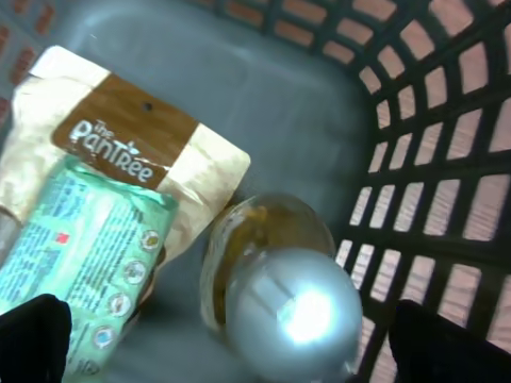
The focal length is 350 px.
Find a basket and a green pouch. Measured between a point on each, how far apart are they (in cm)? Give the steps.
Basket: pixel (388, 100), depth ≈ 21.6 cm
Green pouch: pixel (82, 256), depth ≈ 18.5 cm
Offset across the image ≈ 20.1 cm
Depth offset = 21.6 - 18.5 = 3.1 cm
Straight-line distance = √(offset across the image² + depth offset²) = √(20.1² + 3.1²) = 20.3 cm
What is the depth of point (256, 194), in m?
0.24
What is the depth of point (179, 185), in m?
0.22
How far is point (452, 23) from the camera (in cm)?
15.7
